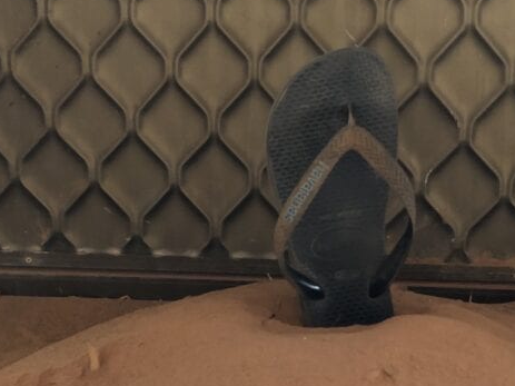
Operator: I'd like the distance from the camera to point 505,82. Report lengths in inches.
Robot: That's 45.0 in.
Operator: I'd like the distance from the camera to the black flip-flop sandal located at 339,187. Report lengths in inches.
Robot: That's 36.1 in.
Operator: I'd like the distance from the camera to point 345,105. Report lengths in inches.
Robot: That's 36.7 in.
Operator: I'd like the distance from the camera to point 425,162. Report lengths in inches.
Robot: That's 45.8 in.
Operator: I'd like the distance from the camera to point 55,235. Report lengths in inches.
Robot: That's 47.9 in.
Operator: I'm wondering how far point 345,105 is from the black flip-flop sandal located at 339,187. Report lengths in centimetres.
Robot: They're about 6.6 cm apart.
